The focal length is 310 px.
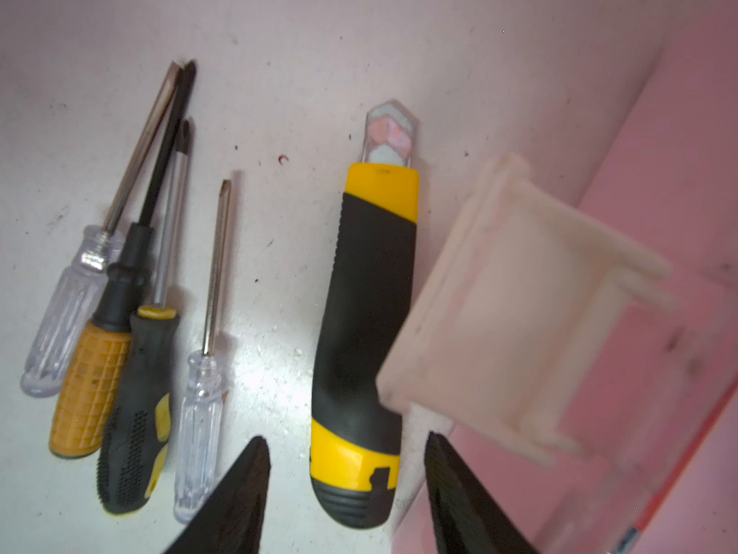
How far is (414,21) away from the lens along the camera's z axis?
0.123 m

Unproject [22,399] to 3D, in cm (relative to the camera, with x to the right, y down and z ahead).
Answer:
(-17.1, 5.7, 13.7)

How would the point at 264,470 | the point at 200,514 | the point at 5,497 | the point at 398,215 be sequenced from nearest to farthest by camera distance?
the point at 200,514 → the point at 264,470 → the point at 398,215 → the point at 5,497

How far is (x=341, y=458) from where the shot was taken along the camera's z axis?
4.76 inches

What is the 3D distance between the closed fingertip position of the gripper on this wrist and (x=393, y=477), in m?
0.048

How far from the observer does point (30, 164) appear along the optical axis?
0.405ft

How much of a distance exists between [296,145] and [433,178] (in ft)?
0.192

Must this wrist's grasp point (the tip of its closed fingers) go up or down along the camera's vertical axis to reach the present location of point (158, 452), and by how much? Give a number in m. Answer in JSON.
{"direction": "down", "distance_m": 0.021}

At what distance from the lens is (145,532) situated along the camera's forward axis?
0.488ft

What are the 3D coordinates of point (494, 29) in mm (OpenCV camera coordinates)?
(48, -90, 125)

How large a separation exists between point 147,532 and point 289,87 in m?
0.213

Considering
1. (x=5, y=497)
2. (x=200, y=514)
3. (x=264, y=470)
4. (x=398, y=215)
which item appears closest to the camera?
(x=200, y=514)

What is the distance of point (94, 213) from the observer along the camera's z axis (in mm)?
128

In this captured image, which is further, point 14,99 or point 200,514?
point 14,99

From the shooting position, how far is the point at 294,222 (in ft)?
0.431

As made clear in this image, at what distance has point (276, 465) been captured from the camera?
0.146 m

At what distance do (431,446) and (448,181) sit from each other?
94 millimetres

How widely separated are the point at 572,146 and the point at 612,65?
0.100 feet

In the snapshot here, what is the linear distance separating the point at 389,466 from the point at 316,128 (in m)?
0.133

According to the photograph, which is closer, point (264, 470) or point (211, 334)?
point (264, 470)

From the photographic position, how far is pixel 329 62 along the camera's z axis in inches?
4.88

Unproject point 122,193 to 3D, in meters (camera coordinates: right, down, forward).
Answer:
(-0.105, -0.033, 0.122)

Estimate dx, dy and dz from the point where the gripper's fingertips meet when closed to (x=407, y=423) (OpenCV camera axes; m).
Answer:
(0.026, 0.013, 0.051)

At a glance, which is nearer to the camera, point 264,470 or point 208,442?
point 264,470

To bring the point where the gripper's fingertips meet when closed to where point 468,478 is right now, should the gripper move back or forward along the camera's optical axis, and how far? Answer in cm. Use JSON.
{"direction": "back", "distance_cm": 1.8}

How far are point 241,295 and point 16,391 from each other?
125mm

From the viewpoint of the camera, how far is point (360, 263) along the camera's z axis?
118 mm
